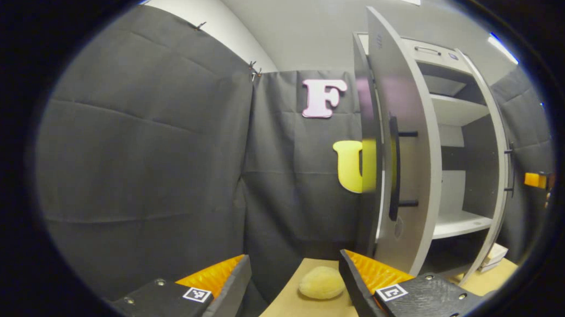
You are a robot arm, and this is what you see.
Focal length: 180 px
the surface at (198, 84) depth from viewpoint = 75.1 cm
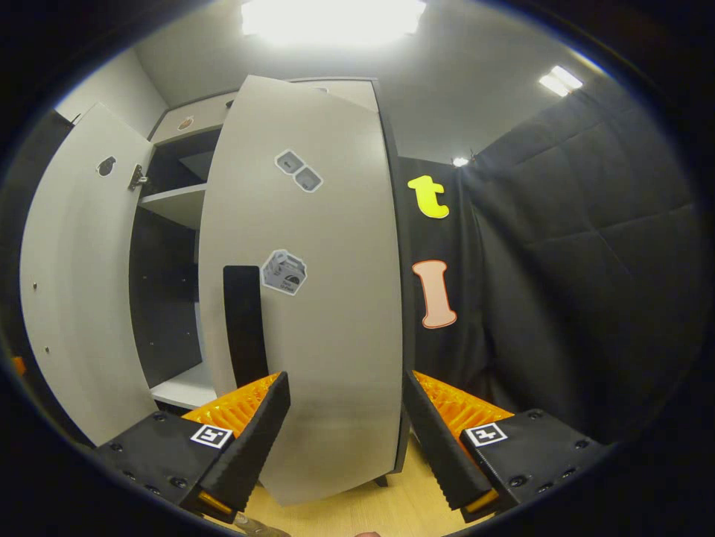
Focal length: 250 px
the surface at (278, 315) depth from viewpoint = 28.2 cm
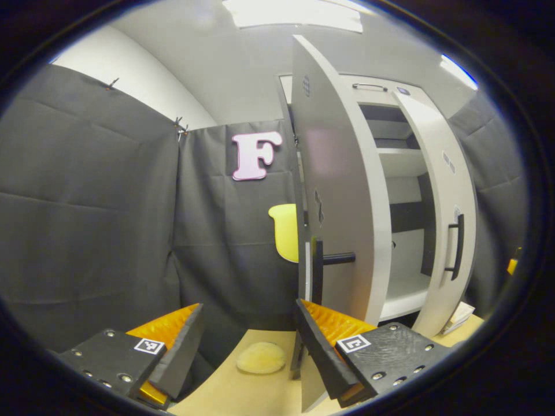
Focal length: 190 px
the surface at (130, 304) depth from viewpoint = 48.8 cm
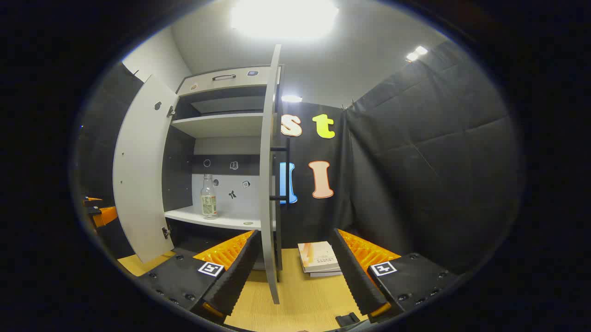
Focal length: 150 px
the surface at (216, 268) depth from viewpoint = 6.2 cm
